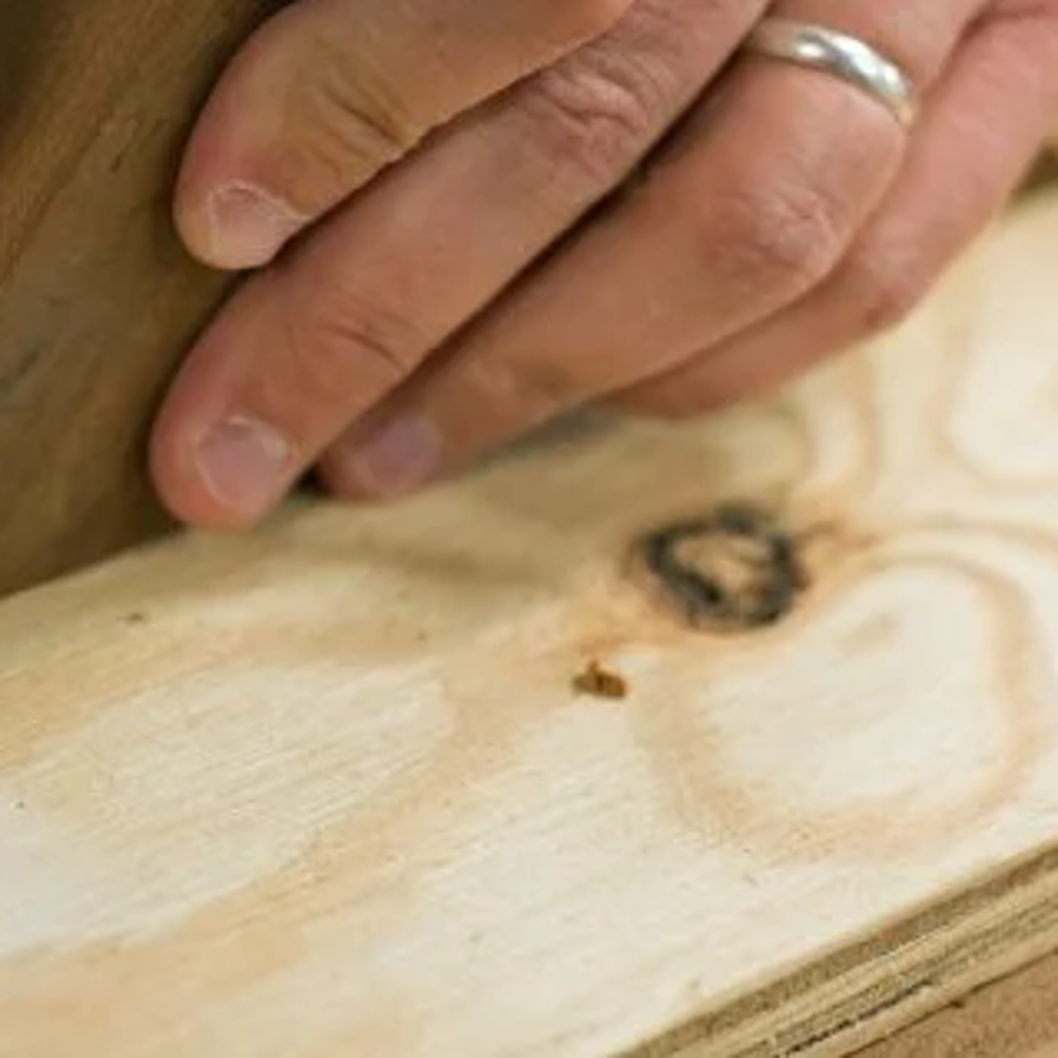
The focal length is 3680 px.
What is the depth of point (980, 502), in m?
0.431
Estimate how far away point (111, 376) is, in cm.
40.9
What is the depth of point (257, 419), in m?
0.413
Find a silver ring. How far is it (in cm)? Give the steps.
Pixel: (837, 61)
Opposite edges: (757, 24), (917, 97)
Size in the image = √((917 − 757)² + (97 − 24)²) = 176 px
True size ≈ 2.0 cm
Distance = focal length × true size / size in the image = 3680 × 2.0 / 176 = 41.8 cm
